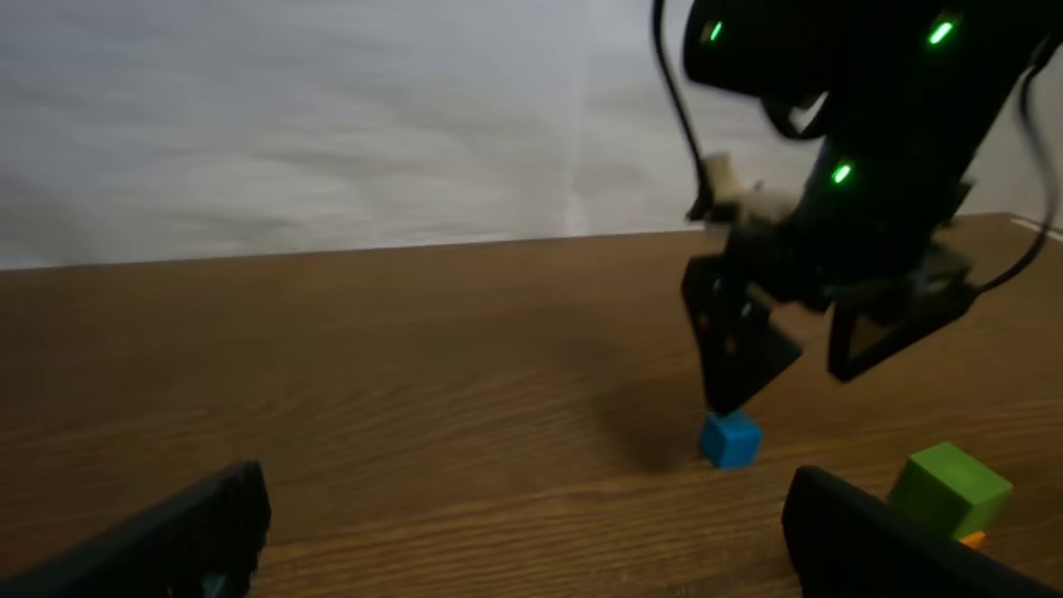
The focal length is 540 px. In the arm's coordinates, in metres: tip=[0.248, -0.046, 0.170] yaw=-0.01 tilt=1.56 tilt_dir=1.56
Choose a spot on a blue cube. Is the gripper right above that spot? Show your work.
Blue cube: at (728, 432)
Going straight down, the gripper lands: below the image
Offset right in the image ≈ 0.129 m
Offset up in the image ≈ 0.206 m
Image right, in the arm's axes = (cos(yaw), sin(yaw)) = (cos(-0.01), sin(-0.01)) = (1.000, -0.010)
Image up, in the arm's axes = (-sin(yaw), cos(yaw)) = (0.010, 1.000)
Move = offset right * image right + offset up * image up = 0.129 * (1.000, -0.010) + 0.206 * (0.010, 1.000) = (0.131, 0.205) m
Goal = tip + move = (0.248, -0.046) + (0.131, 0.205) = (0.379, 0.159) m
Length of the move = sqrt(0.131^2 + 0.205^2) = 0.243 m
Lined up (within 0.02 m)? 0.243 >= 0.02, so no
